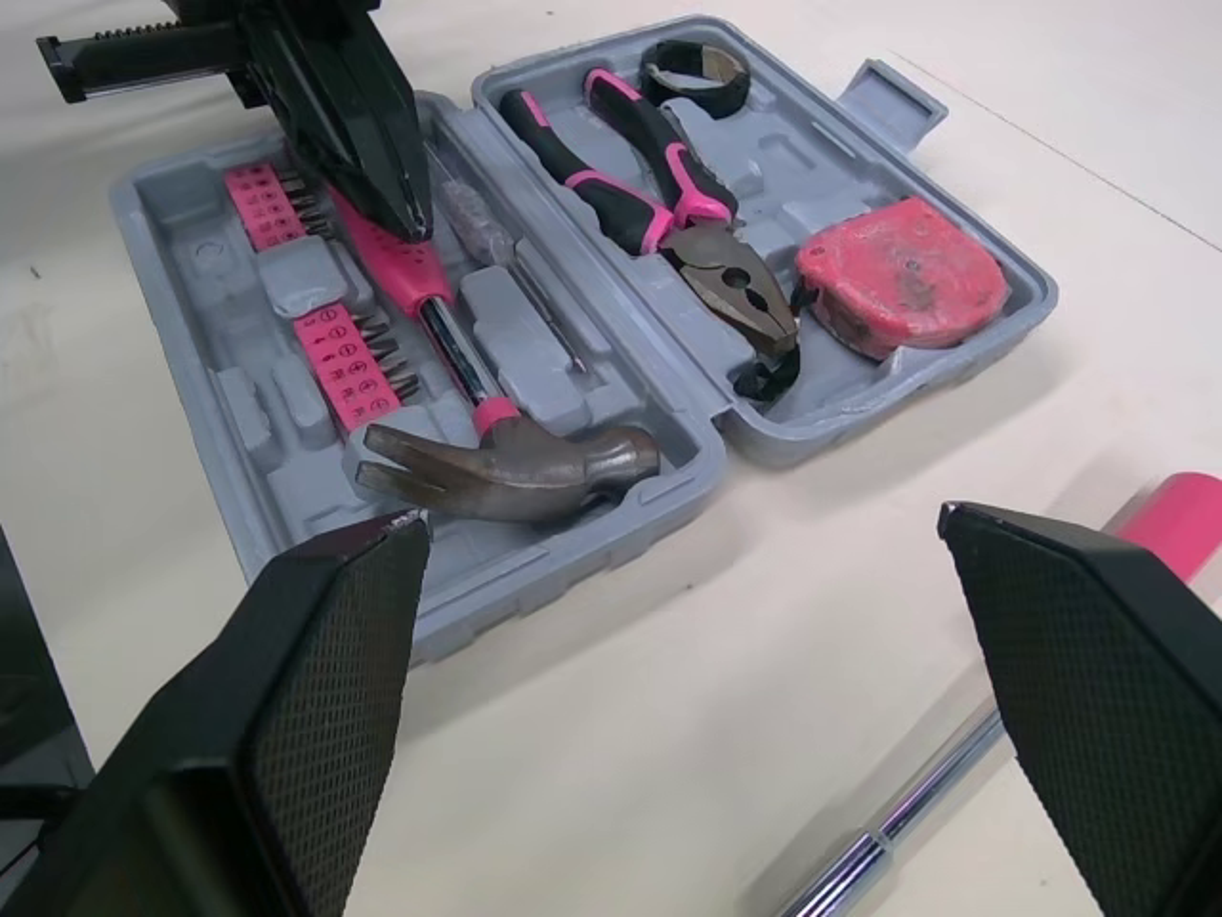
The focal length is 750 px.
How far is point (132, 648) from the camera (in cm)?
17.8
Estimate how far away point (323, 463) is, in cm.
20.3
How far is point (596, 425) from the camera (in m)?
0.213
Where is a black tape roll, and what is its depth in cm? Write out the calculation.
Position in the image: (690, 58)
Edge pixels: (642, 65), (748, 89)
Span in the image = √((748 − 642)² + (89 − 65)²) = 109 px
Real span ≈ 4.4 cm
Distance = focal length × real span ÷ span in the image = 750 × 4.4 ÷ 109 = 30.3 cm
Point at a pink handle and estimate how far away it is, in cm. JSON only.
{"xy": [409, 272], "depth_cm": 22.7}
